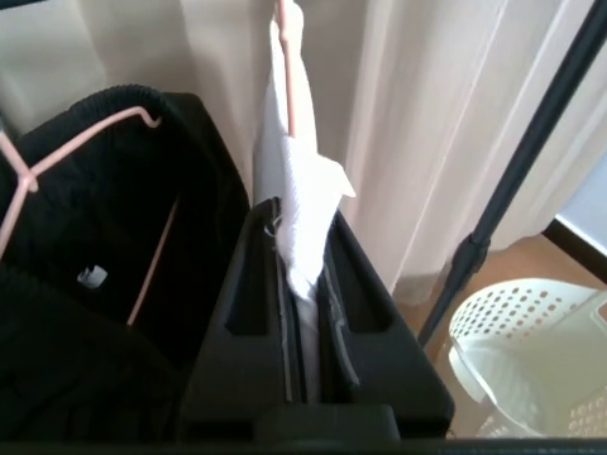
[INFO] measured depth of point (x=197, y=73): 44 cm
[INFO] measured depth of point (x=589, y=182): 124 cm
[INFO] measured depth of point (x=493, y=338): 119 cm
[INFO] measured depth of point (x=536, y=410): 111 cm
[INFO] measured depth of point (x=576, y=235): 132 cm
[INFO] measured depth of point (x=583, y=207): 128 cm
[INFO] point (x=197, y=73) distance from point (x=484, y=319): 101 cm
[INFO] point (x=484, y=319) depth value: 114 cm
